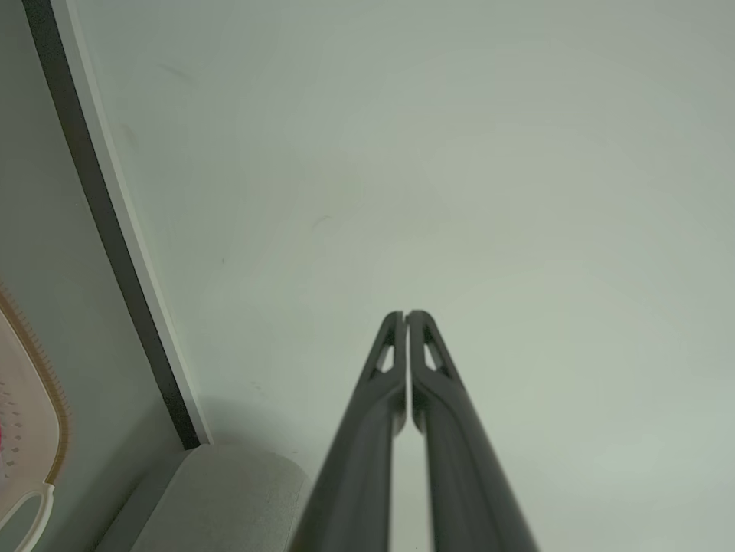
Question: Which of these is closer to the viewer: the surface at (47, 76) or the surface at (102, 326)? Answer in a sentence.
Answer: Looking at the surface at (47, 76) and the surface at (102, 326), the camera sits closer to the surface at (47, 76).

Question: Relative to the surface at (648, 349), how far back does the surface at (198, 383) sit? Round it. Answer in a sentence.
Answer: The surface at (198, 383) is more remote from the camera than the surface at (648, 349) by 0.14 metres.

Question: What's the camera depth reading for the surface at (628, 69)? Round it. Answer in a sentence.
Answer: Seen from the camera, the surface at (628, 69) lies at a depth of 0.48 metres.

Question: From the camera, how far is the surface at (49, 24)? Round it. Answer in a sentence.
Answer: The estimated depth of the surface at (49, 24) from the camera is 0.52 metres.

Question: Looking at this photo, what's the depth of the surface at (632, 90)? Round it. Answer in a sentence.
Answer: From the viewpoint of this photo, the surface at (632, 90) is 0.49 metres away.

